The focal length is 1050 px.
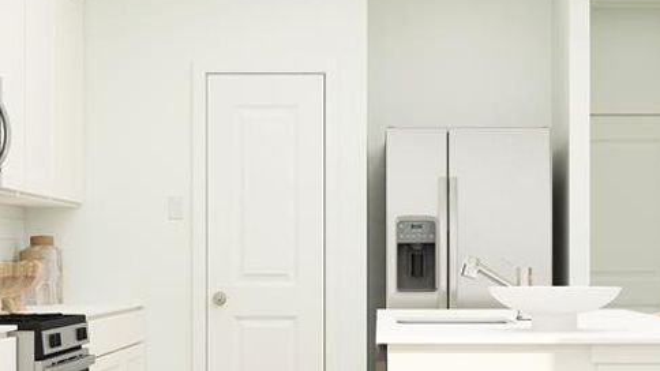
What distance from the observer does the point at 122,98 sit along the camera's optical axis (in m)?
5.24

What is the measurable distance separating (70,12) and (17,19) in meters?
0.75

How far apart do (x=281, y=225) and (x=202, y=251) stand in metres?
0.41

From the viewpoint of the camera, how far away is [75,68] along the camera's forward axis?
5.11 metres

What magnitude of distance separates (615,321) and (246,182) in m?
2.35

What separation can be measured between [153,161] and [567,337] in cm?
297

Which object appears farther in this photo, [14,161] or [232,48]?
[232,48]

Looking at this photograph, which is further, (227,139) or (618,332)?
(227,139)

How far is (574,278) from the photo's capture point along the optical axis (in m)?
5.06

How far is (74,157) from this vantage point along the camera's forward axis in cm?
505

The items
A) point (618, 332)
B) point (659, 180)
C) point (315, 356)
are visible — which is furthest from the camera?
point (659, 180)

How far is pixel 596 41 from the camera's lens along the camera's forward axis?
20.8 feet

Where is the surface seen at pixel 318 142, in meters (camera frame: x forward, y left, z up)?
(5.18, 0.05, 0.21)

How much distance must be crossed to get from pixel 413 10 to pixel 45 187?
91.1 inches

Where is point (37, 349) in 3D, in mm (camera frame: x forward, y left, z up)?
(3365, 930, -525)

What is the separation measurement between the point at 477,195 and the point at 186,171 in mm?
1433

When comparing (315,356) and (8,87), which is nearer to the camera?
(8,87)

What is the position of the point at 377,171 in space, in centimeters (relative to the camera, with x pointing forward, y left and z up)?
(574, -26, 8)

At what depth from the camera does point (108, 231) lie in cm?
519

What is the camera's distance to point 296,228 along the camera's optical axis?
516 cm

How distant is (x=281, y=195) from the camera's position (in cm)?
517

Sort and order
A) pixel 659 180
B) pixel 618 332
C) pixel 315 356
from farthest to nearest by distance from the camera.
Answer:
pixel 659 180 > pixel 315 356 > pixel 618 332

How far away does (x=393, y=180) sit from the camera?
5.15 metres
